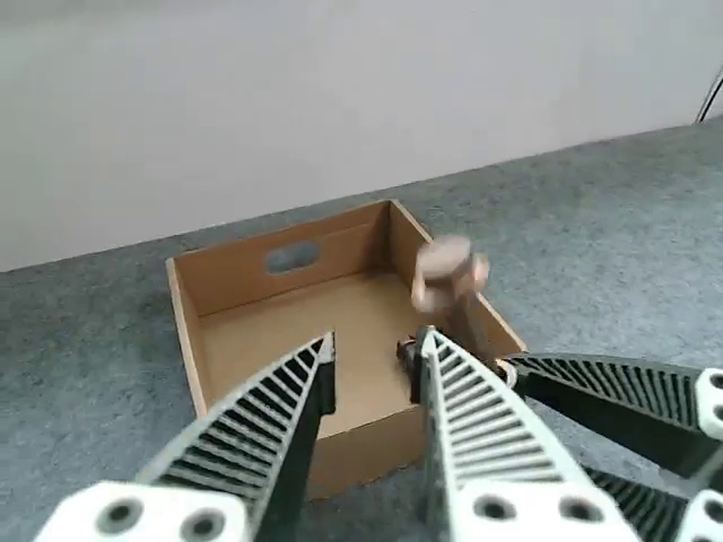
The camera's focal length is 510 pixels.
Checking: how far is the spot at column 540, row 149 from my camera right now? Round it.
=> About 65 centimeters.
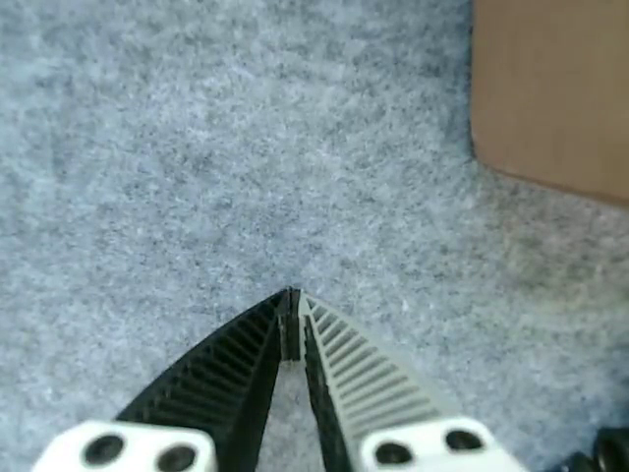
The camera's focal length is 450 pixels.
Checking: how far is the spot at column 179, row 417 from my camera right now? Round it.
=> About 8 centimeters.
